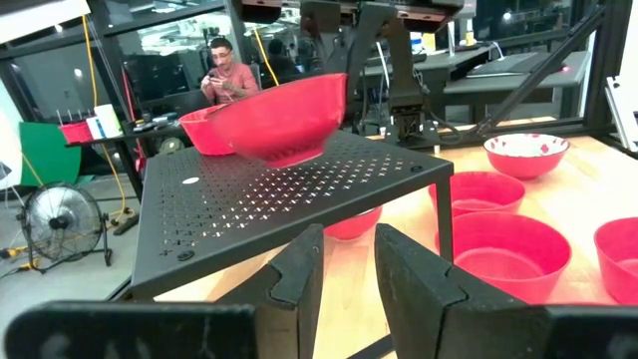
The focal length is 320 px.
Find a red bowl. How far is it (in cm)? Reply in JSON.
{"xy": [277, 125], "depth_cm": 22.4}
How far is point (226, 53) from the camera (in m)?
2.111
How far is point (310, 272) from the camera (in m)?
0.071
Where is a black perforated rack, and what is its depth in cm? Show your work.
Location: (229, 207)
Opposite edges: (139, 227), (447, 184)
Size in pixels = sqrt((447 - 139)^2 + (227 - 184)^2) = 311 px
Physical size: about 24.0 cm
Distance from the camera = focal length * physical size / size in pixels = 320 * 24.0 / 311 = 24.7 cm
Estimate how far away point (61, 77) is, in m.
2.431
